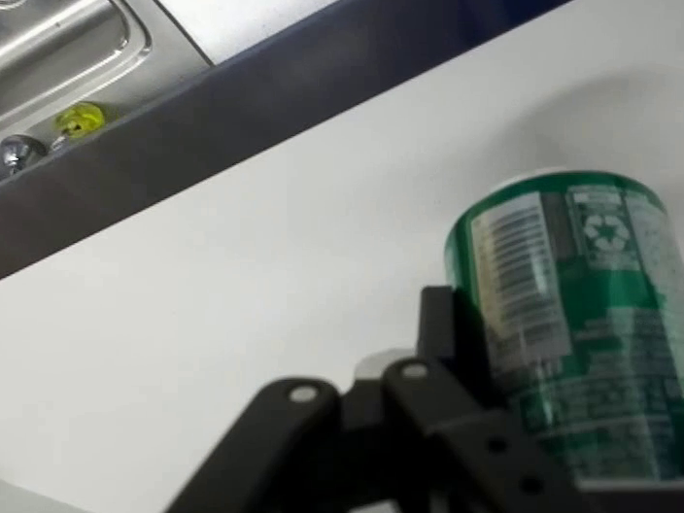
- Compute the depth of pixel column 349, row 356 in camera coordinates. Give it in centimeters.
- The camera is separated from pixel column 349, row 356 by 34 centimeters.
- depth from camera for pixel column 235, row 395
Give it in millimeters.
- From the lens, pixel column 235, row 395 is about 365 millimeters away.
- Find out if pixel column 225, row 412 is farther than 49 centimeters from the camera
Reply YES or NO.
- NO
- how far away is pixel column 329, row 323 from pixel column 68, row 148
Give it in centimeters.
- In the real scene, pixel column 68, row 148 and pixel column 329, row 323 are separated by 14 centimeters, point to point.
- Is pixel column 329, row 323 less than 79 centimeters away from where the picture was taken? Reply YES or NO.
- YES
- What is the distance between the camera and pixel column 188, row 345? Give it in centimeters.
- The camera sees pixel column 188, row 345 at a depth of 33 centimeters.
